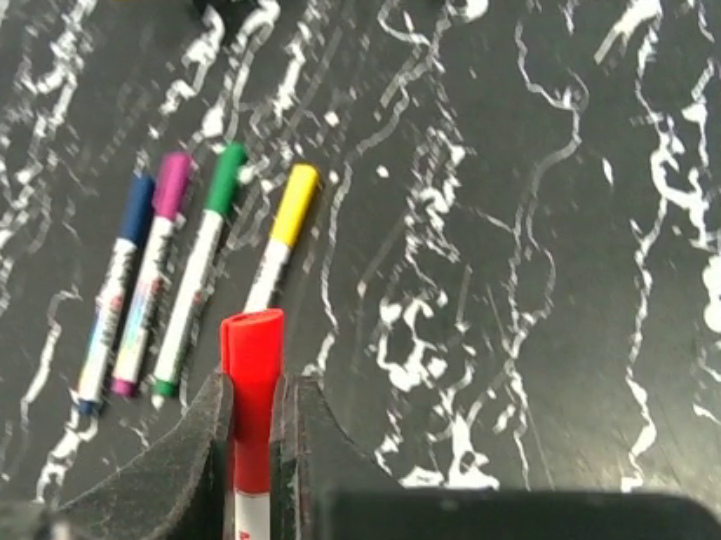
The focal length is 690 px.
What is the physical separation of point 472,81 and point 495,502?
12.84 inches

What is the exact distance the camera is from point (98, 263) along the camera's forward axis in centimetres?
39.8

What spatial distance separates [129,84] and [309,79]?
0.141 metres

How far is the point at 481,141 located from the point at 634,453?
0.152m

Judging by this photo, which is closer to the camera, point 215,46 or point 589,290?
point 589,290

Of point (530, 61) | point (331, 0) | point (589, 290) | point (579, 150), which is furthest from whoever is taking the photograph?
point (331, 0)

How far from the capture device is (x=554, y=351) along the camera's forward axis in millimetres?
275

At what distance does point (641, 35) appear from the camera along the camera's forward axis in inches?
12.34

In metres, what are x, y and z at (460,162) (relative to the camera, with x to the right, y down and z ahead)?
(0.045, -0.049, 0.325)

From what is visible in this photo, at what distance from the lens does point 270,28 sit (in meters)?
0.413

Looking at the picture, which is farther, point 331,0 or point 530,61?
point 331,0

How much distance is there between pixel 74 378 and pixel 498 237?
0.243 metres

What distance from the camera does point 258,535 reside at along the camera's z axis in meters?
0.151

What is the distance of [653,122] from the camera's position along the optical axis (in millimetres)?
296

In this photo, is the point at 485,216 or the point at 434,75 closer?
the point at 485,216

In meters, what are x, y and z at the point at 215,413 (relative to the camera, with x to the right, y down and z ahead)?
(-0.024, 0.024, 0.111)

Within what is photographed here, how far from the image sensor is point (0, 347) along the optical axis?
0.406 m

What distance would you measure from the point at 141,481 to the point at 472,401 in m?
0.212

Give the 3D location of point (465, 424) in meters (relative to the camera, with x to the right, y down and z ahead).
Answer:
(0.042, 0.062, 0.278)

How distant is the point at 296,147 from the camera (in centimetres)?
36.9

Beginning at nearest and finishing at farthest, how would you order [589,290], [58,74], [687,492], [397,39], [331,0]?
[687,492], [589,290], [397,39], [331,0], [58,74]

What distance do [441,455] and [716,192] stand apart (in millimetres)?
146

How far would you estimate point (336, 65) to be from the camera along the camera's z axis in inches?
14.97
